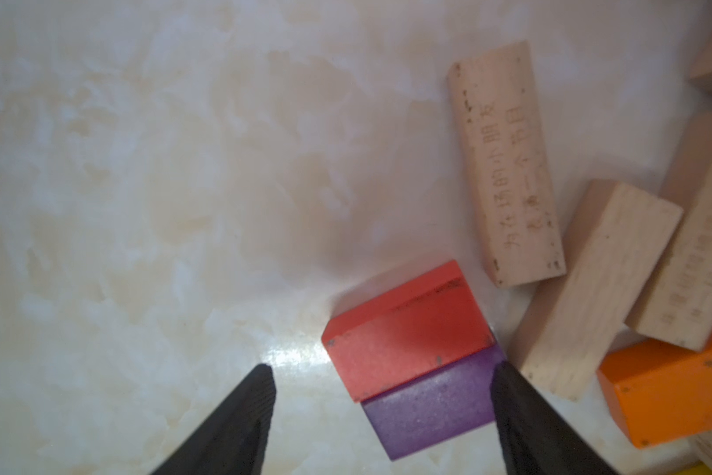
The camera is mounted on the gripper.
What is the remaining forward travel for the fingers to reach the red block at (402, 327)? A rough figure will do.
Estimated 2 cm.
